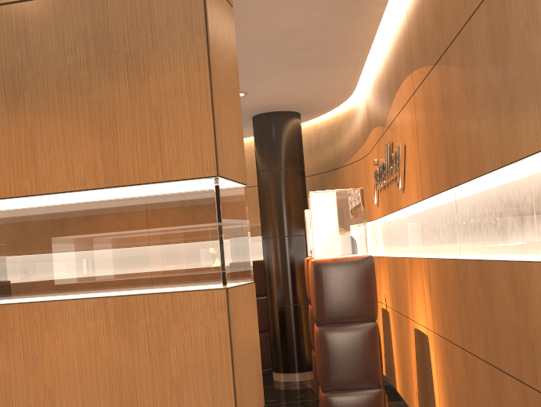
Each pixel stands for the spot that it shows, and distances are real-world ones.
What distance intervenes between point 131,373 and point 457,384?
7.59ft

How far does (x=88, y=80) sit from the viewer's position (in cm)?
265

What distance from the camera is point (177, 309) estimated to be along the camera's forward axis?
2.52m

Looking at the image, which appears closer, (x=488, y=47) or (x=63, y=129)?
(x=63, y=129)

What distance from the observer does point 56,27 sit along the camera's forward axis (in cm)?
269

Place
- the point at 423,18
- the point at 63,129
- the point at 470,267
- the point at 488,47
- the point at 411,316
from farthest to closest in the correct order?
the point at 411,316, the point at 423,18, the point at 470,267, the point at 488,47, the point at 63,129

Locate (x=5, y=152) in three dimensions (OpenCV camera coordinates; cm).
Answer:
(-102, -19, 270)

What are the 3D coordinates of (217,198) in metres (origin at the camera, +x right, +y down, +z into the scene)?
(-0.19, -0.02, 2.52)

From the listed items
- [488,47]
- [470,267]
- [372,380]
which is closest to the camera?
[488,47]

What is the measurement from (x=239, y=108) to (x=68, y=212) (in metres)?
0.80

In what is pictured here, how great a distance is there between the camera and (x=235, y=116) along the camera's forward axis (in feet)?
9.24

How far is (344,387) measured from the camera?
500 centimetres

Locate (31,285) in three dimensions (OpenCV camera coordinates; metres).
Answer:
(-0.91, 0.31, 2.66)

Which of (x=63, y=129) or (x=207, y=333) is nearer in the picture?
(x=207, y=333)

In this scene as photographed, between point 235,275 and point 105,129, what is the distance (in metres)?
0.73

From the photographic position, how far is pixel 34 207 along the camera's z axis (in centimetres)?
267

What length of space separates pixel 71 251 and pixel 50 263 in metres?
0.10

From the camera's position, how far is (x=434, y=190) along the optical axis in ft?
14.5

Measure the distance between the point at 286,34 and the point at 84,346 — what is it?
3.70 metres

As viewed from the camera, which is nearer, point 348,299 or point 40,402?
point 40,402

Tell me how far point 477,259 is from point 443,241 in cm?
76

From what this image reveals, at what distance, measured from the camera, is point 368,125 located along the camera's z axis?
300 inches

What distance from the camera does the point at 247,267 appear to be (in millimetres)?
2787
